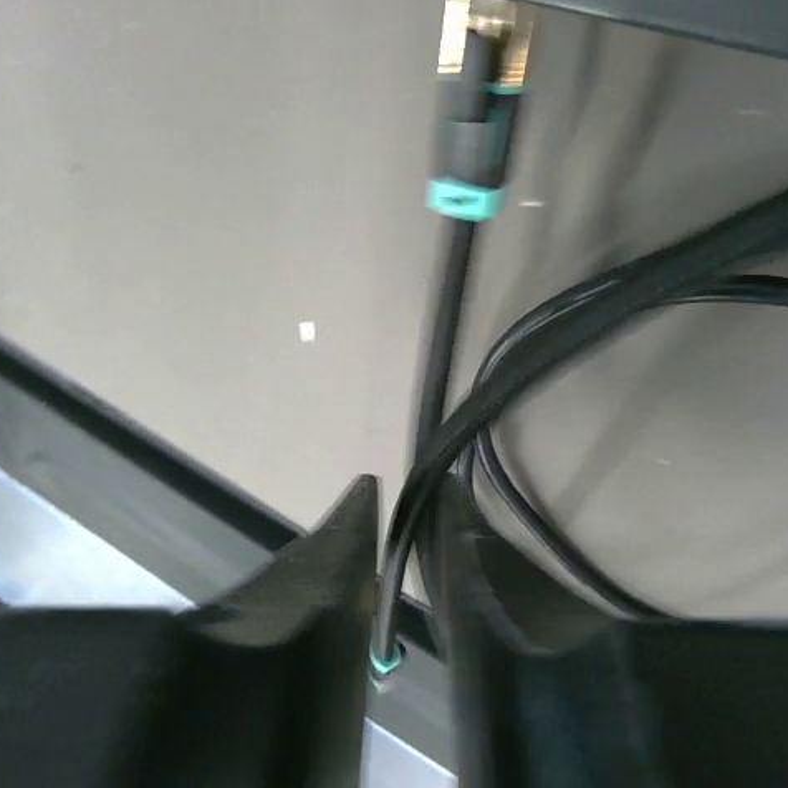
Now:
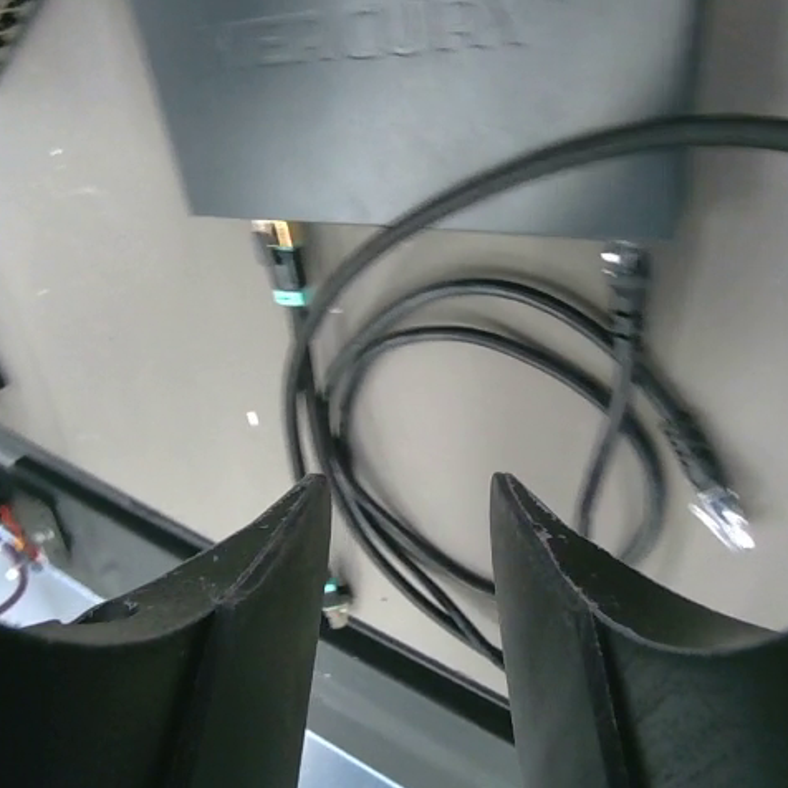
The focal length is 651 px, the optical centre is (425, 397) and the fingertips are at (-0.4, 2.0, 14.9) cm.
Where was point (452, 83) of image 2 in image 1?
out of view
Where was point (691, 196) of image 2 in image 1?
out of view
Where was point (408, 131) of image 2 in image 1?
out of view
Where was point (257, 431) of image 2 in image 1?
[310, 350]
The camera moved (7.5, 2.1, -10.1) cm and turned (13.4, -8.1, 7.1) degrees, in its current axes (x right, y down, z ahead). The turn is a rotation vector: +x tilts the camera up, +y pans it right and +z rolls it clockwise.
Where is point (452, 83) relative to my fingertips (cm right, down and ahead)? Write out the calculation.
Same point in image 1: out of view, so can't triangulate
Depth ≈ 15.7 cm
Right of the camera = (x - centre x) * depth / focal length = (452 - 425) * 15.7 / 651 = 0.7 cm
Down from the camera = (y - centre y) * depth / focal length = (83 - 397) * 15.7 / 651 = -7.6 cm
Offset = (right, down, depth) - fingertips = (0.7, -7.6, 15.7) - (-0.4, 2.0, 14.9) = (1.1, -9.6, 0.8) cm
Is that point where the fingertips would close? no
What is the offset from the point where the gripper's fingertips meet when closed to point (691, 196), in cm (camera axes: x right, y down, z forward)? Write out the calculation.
Same point in image 1: out of view, so can't triangulate
Depth ≈ 16.7 cm
Right of the camera = (x - centre x) * depth / focal length = (691 - 425) * 16.7 / 651 = 6.8 cm
Down from the camera = (y - centre y) * depth / focal length = (196 - 397) * 16.7 / 651 = -5.2 cm
Offset = (right, down, depth) - fingertips = (6.8, -5.2, 16.7) - (-0.4, 2.0, 14.9) = (7.2, -7.2, 1.8) cm
Is that point where the fingertips would close? no
